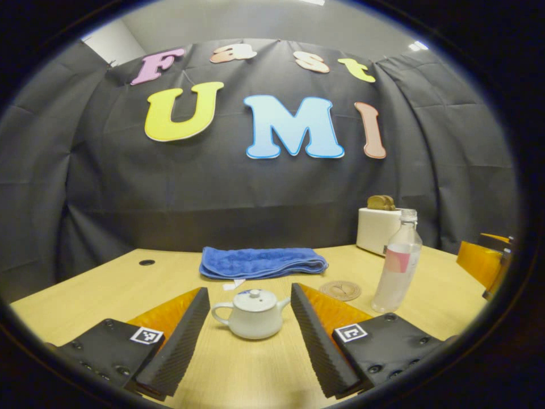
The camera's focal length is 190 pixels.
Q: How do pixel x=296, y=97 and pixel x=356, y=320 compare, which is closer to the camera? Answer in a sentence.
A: Pixel x=356, y=320 is closer to the camera.
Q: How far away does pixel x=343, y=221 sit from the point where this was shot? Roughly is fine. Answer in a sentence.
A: Pixel x=343, y=221 sits about 27 in away.
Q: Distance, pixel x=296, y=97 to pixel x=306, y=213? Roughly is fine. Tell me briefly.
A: Close to 22 in.
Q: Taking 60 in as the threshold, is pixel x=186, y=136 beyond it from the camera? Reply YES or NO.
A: NO
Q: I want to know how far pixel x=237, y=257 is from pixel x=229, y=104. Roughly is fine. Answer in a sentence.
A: That's roughly 27 in.
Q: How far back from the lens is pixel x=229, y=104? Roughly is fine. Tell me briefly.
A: Close to 25 in.
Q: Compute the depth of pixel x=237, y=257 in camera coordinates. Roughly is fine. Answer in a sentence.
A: I'd estimate 21 in.
